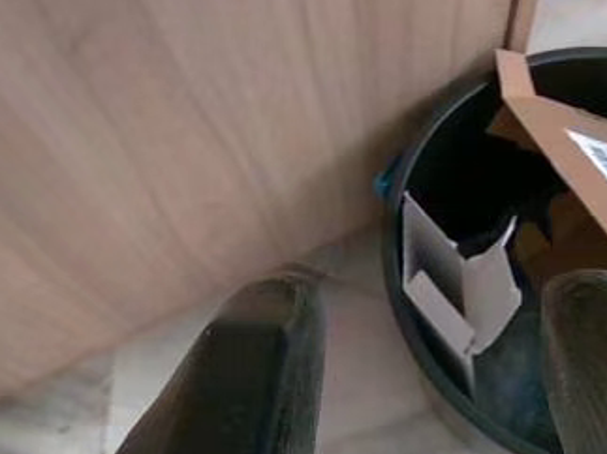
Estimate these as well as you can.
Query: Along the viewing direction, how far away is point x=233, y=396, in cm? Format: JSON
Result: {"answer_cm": 6.7}
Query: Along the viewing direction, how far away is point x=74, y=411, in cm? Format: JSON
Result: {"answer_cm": 74.4}
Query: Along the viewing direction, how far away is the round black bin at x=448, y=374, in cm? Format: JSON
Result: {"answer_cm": 46.3}
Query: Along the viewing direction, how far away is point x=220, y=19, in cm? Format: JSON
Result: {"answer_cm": 37.6}
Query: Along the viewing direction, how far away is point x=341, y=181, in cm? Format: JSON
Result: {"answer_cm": 58.0}
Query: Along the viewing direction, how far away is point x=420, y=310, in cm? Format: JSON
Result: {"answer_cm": 46.1}
